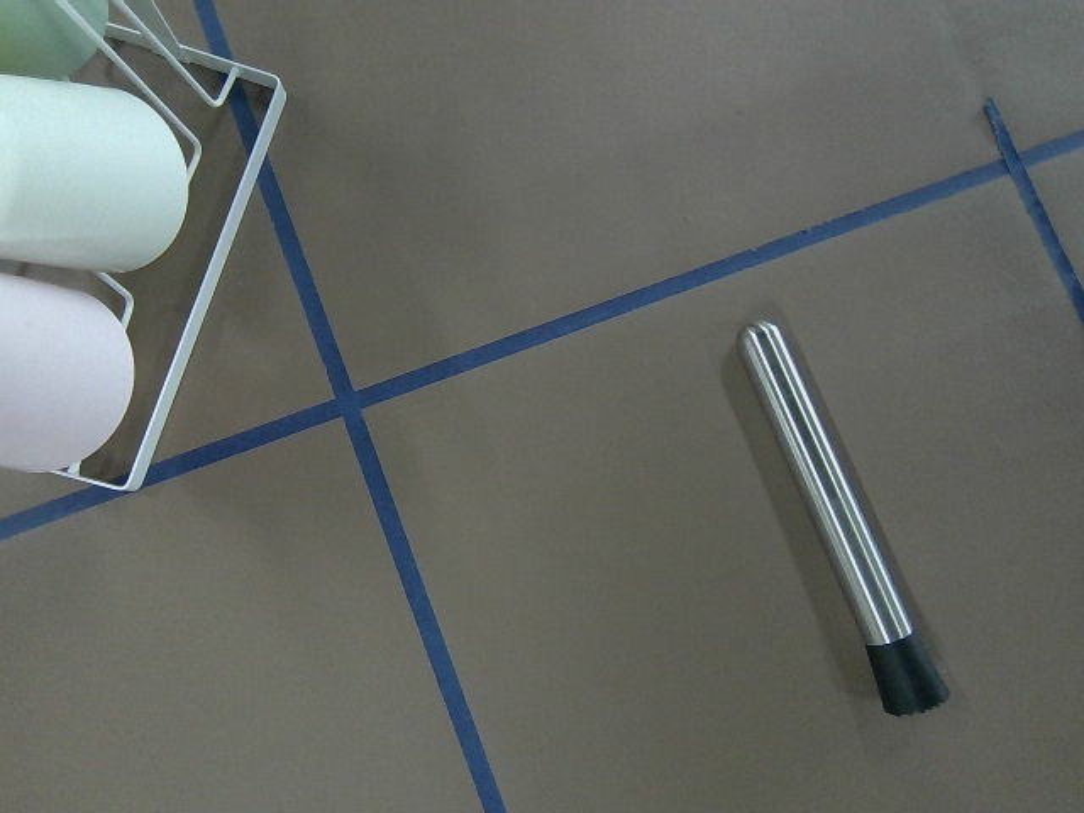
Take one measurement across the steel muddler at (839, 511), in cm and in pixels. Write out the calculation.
Real span ≈ 21.3 cm
Edge pixels: (762, 320), (921, 711)
Apparent span = √((921 - 762)² + (711 - 320)²) = 422 px
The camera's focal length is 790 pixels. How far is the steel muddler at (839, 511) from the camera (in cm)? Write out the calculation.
Distance from the camera = focal length × real span / apparent span = 790 × 21.3 / 422 = 39.9 cm
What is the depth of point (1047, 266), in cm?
44.8
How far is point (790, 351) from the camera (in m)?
0.43
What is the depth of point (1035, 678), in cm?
41.5
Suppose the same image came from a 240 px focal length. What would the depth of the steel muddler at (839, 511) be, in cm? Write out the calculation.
Distance from the camera = focal length × real span / apparent span = 240 × 21.3 / 422 = 12.1 cm
